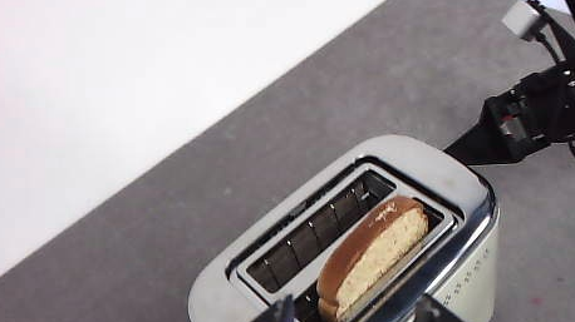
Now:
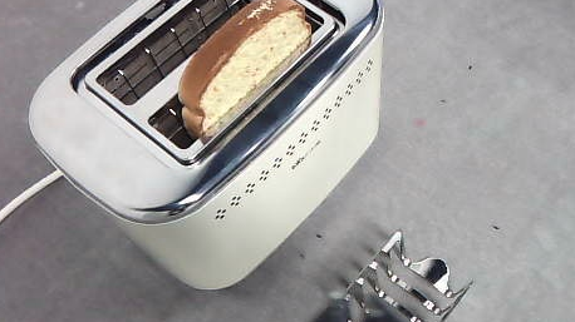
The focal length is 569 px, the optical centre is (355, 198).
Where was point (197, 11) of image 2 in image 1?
[332, 207]
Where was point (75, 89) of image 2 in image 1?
[229, 278]
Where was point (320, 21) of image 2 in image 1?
[441, 217]
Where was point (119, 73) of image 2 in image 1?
[265, 262]
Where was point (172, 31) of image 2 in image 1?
[310, 225]
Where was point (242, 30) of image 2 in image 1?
[372, 231]
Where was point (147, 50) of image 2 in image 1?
[289, 242]
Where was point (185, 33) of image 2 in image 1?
[320, 225]
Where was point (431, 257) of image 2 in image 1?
out of view
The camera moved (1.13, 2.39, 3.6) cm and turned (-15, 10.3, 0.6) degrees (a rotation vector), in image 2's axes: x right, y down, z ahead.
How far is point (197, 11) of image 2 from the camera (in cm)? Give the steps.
Same point in image 1: (332, 207)
Lens distortion: small
Without the rotation = (332, 207) rotated by (15, -10.3, -0.6) degrees = (224, 54)
Shift in y = 54 − 11 = 43 px
Pixels from centre = 54 − 198 = -144 px
Depth = (focal length × move down − pixels from centre × move ahead) / shift = (569 × 2.39 − (-144) × 3.6) / 43 = (1359.91 − (-518.4)) / 43 = 1878.31 / 43 = 43.7 cm
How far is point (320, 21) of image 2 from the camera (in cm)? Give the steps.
Same point in image 1: (441, 217)
Lens distortion: small
Without the rotation = (441, 217) rotated by (15, -10.3, -0.6) degrees = (338, 66)
Shift in y = 66 − 21 = 45 px
Pixels from centre = 66 − 198 = -132 px
Depth = (focal length × move down − pixels from centre × move ahead) / shift = (569 × 2.39 − (-132) × 3.6) / 45 = (1359.91 − (-475.2)) / 45 = 1835.11 / 45 = 40.8 cm
